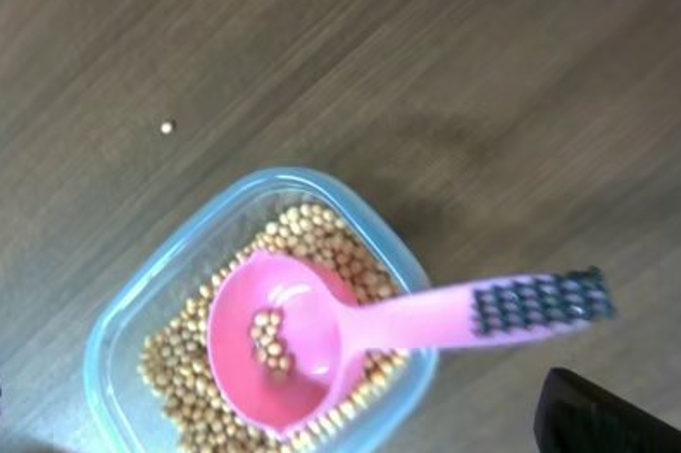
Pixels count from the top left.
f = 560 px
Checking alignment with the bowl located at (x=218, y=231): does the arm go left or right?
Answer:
left
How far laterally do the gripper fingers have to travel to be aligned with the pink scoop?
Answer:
right: 0.058 m
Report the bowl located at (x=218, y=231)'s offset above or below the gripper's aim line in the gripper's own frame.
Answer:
down: 0.053 m
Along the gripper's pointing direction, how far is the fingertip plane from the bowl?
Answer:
0.152 m
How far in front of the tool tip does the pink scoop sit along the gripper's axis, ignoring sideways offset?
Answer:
0.089 m
